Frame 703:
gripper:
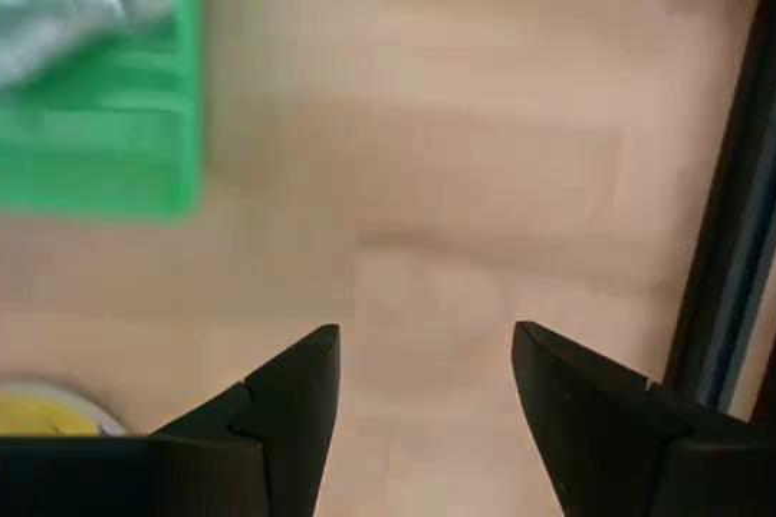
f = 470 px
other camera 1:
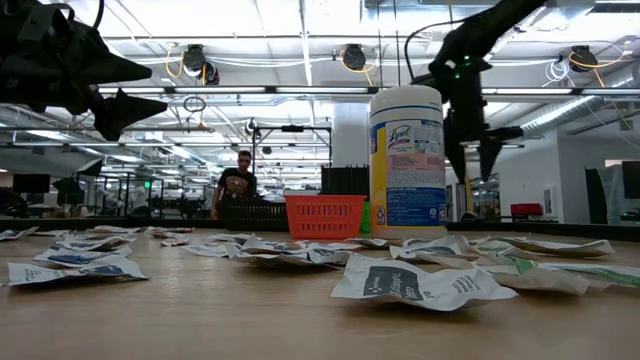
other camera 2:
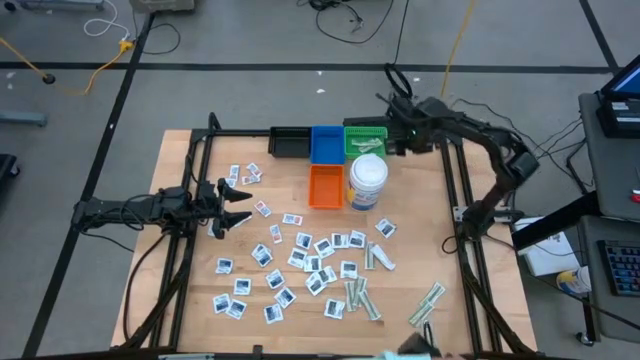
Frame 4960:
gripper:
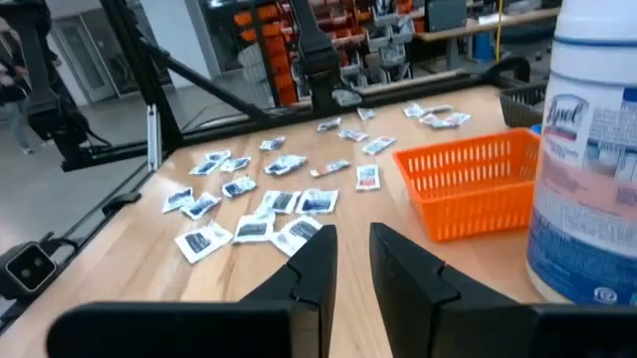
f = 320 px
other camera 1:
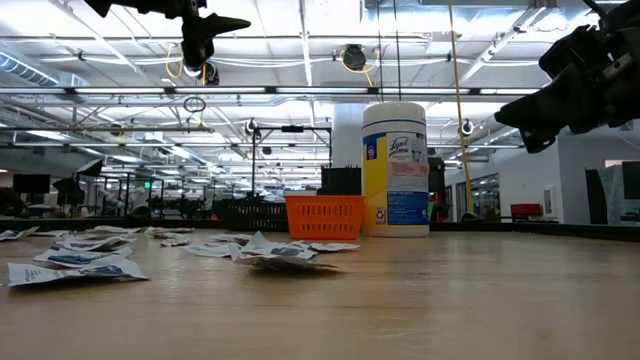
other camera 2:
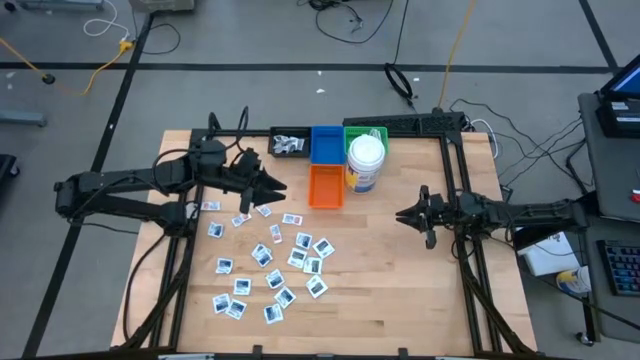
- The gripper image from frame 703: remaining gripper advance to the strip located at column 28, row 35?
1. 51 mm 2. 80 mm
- 2. 80 mm
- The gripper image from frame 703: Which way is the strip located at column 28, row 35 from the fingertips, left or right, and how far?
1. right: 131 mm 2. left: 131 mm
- 2. left: 131 mm
